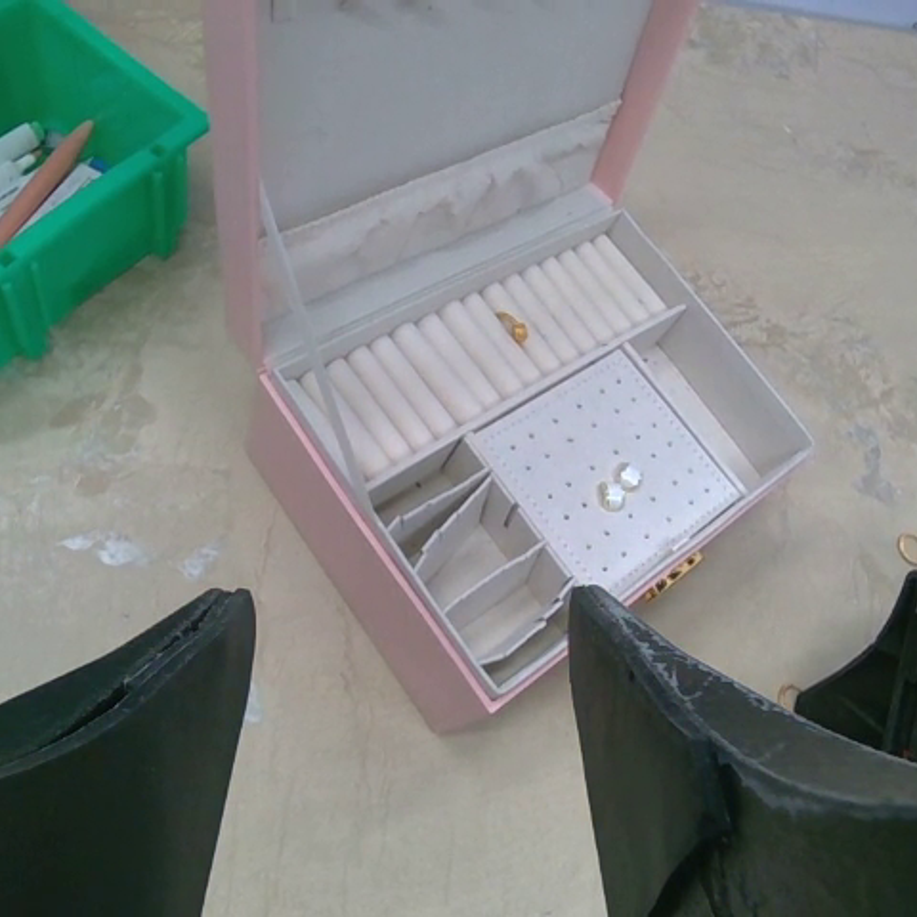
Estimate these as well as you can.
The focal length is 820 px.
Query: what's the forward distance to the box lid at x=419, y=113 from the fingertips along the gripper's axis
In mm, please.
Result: ~240 mm.
